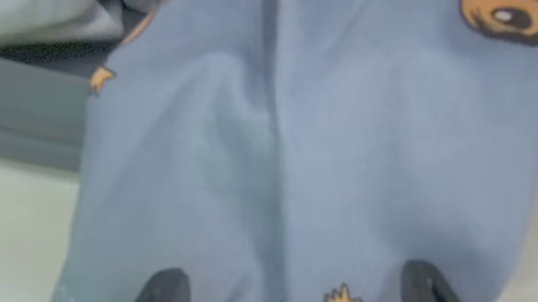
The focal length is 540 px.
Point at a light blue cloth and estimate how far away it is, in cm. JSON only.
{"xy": [323, 107], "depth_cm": 9.5}
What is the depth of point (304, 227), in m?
0.094
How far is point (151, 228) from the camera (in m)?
0.098
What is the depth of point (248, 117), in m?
0.097
